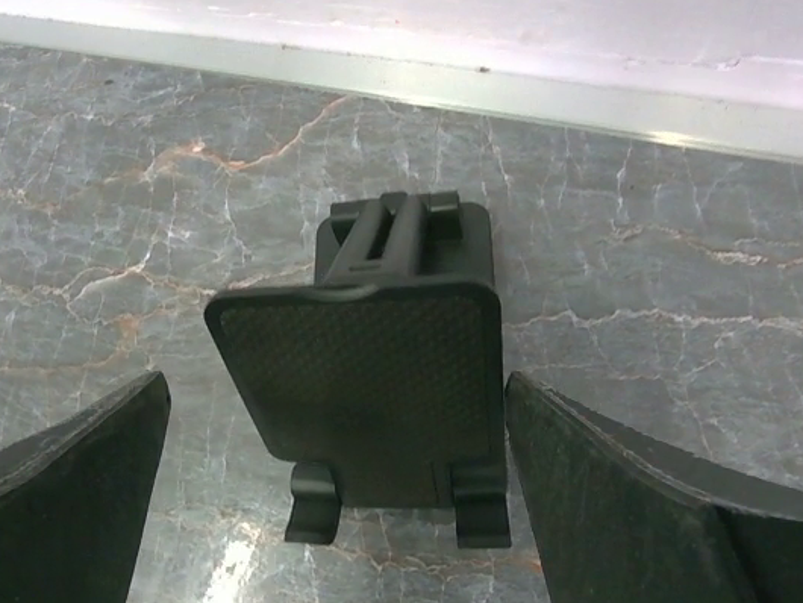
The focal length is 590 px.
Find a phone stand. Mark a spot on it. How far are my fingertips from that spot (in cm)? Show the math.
Where the fingertips would meet: at (336, 390), depth ≈ 14.9 cm
Phone stand: at (371, 381), depth ≈ 15.1 cm
Forward = object depth − fingertip depth = 15.1 − 14.9 = 0.2 cm
Right of the fingertips ≈ 0.9 cm
Down from the fingertips ≈ -0.2 cm
Distance = √(forward² + right² + down²) = √(0.2² + 0.9² + (-0.2)²) = 0.9 cm
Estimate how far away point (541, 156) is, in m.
0.243
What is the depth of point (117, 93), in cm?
31.5
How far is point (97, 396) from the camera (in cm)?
25.4
